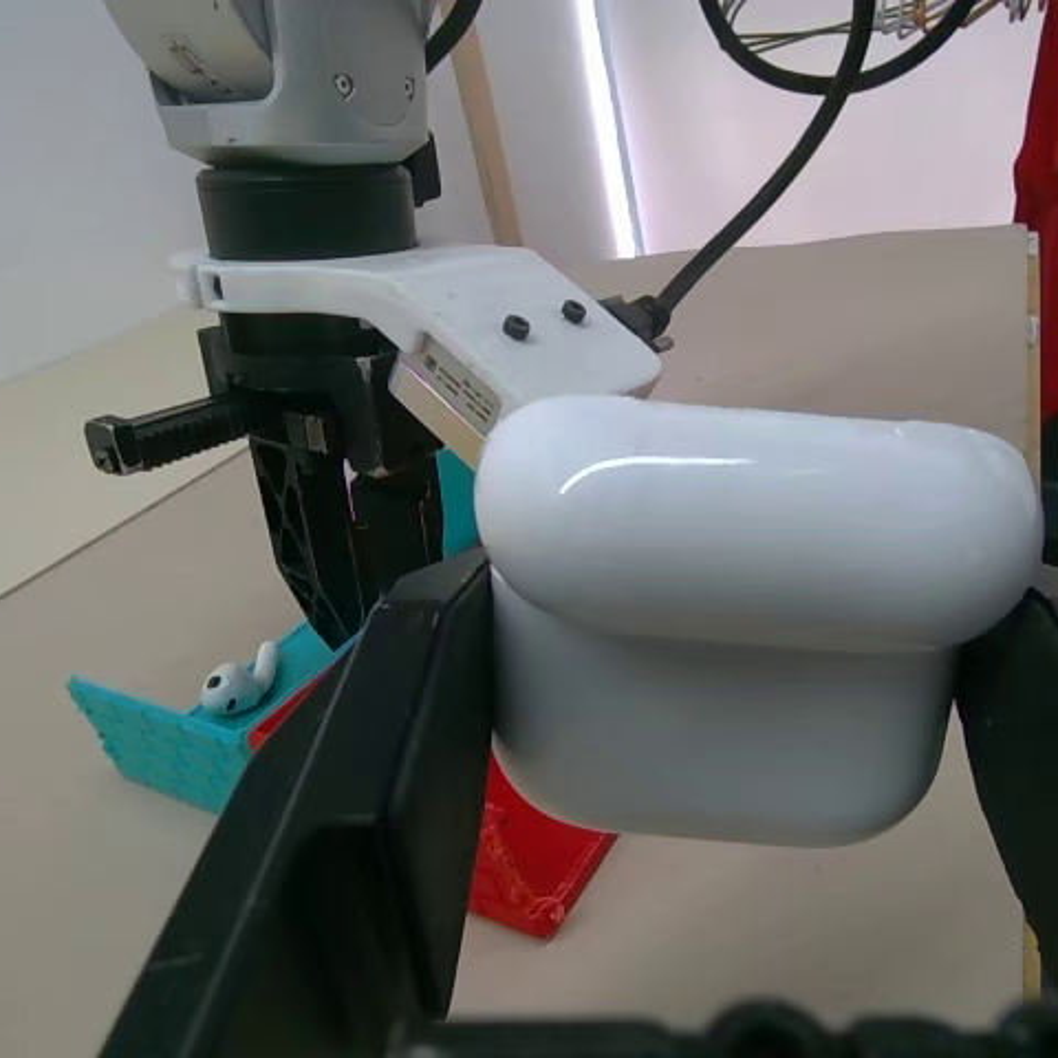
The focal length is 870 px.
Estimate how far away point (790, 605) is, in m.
0.075
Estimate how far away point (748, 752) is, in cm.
8.8
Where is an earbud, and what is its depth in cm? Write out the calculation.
Pixel: (234, 688)
Endpoints: (201, 706), (277, 665)
Span in the image = √((277 - 201)² + (706 - 665)²) = 86 px
True span ≈ 2.3 cm
Depth = focal length × true span / span in the image = 870 × 2.3 / 86 = 23.3 cm
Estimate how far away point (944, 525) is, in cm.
7.2
